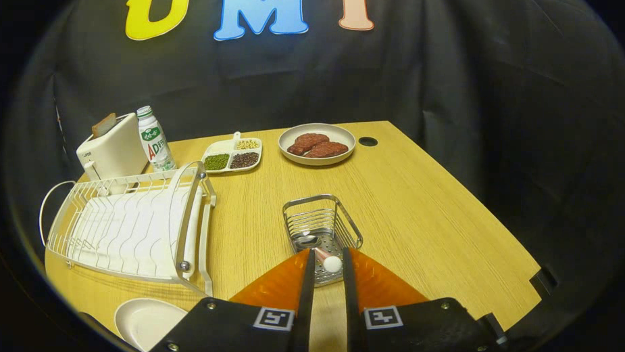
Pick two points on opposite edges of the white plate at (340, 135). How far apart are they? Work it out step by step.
Actual size ~ 20.4 cm
Edges: (278, 144), (355, 144)
Size in the image = 355 - 278 = 77 px
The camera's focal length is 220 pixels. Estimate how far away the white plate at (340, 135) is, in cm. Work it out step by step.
Depth = focal length * actual size / size in the image = 220 * 20.4 / 77 = 58.3 cm
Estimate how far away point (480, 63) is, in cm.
63.1
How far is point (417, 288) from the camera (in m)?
0.233
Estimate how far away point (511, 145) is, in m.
0.634
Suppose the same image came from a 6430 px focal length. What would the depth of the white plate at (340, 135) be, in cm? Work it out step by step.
Depth = focal length * actual size / size in the image = 6430 * 20.4 / 77 = 1703.5 cm
